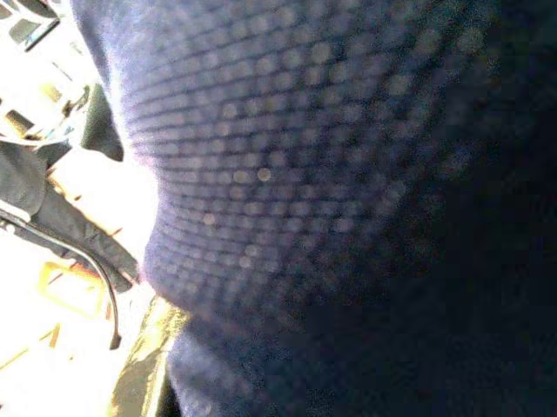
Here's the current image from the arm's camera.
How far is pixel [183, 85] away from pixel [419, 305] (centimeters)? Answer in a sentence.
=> Pixel [419, 305] lies at a distance from pixel [183, 85] of about 5.6 centimeters.
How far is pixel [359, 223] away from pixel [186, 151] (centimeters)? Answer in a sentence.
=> Pixel [186, 151] lies at a distance from pixel [359, 223] of about 3.4 centimeters.
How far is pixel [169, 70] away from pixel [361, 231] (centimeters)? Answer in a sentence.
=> Pixel [361, 231] lies at a distance from pixel [169, 70] of about 4.4 centimeters.
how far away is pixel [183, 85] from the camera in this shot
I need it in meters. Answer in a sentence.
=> Pixel [183, 85] has a depth from the camera of 0.061 meters.
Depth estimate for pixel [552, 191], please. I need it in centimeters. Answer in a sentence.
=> Looking through the camera, pixel [552, 191] is about 5.7 centimeters away.
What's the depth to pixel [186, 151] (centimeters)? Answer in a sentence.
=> Relative to the camera, pixel [186, 151] sits at a depth of 6.2 centimeters.
